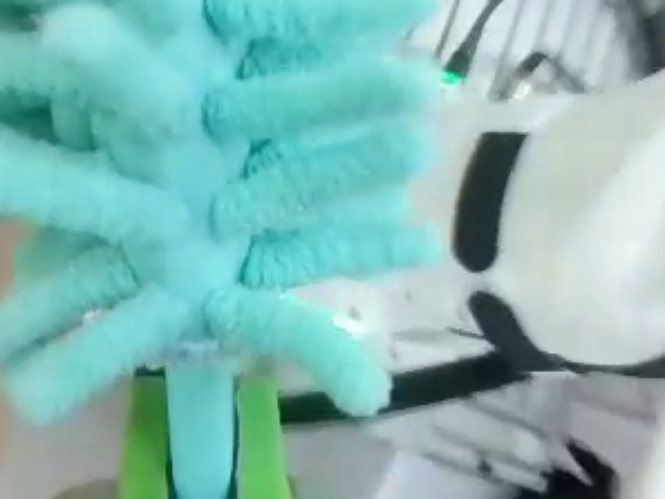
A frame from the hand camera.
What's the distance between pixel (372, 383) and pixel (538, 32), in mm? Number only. 586
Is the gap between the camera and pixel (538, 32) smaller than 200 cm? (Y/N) Y.
